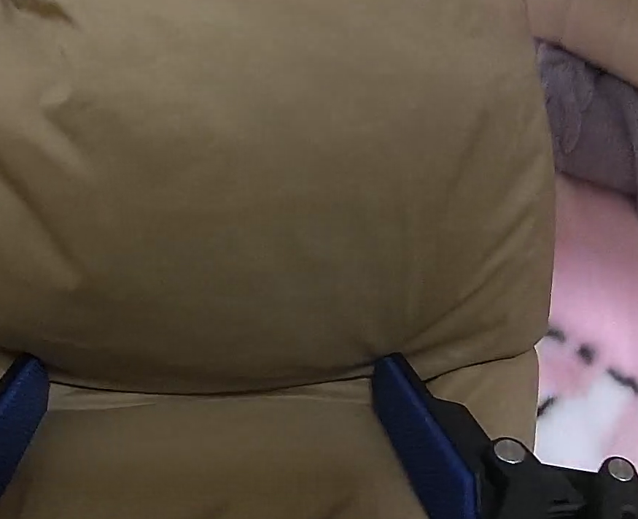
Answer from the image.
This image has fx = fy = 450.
Operator: Quick one: depth of the spot at <55, 150>?
Robot: I'd say 0.072 meters.
Operator: What distance is the spot at <370, 395> from the camera at?
Robot: Somewhere near 0.122 meters.
Operator: Kindly provide the distance between the spot at <527, 339> and the spot at <55, 150>.
Robot: My estimate is 0.133 meters.
